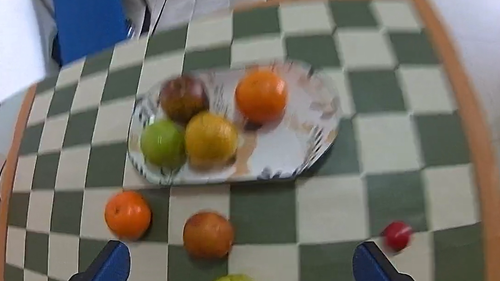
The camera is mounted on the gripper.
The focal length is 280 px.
If the small red ball-like fruit seen at (397,234) is struck on the side facing toward the reddish apple, which way does it get knocked from the camera's view, left or right? Right
If a crop box centered on the small red ball-like fruit seen at (397,234) were slid until it was centered on the reddish apple, would it slide left or right? Left
